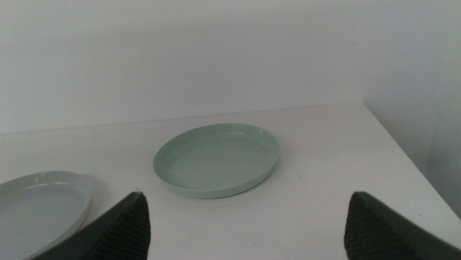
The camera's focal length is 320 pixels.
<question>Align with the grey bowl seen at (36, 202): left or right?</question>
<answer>left</answer>
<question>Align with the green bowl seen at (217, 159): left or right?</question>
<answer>left</answer>
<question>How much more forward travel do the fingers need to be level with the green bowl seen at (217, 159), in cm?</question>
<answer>34.4</answer>
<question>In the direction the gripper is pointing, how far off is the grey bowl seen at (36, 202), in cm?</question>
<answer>27.9</answer>
